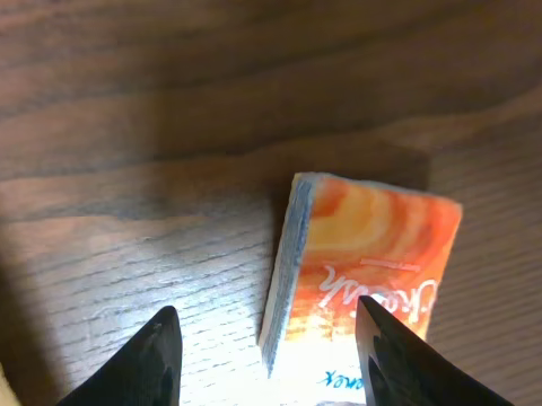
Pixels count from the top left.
i need the depth for the spot at pixel (x=472, y=355)
Answer: ~0.158 m
Is the spot at pixel (x=534, y=120) more in the foreground than the spot at pixel (x=120, y=157)? Return a boolean.
Answer: false
How far off is the spot at pixel (x=500, y=70) from whoever took this picture?
Answer: ~0.143 m
How far from the camera would you say the spot at pixel (x=141, y=26) is?
Answer: ~0.123 m
Of the spot at pixel (x=92, y=341) and the spot at pixel (x=534, y=264), which sits deeper in the scene?
Answer: the spot at pixel (x=534, y=264)
If you stretched a string from the spot at pixel (x=500, y=70) straight to the spot at pixel (x=472, y=355), how long would it be?
Answer: ~0.118 m
I want to know how far the spot at pixel (x=534, y=120) is from the spot at pixel (x=141, y=26).
Answer: ~0.154 m
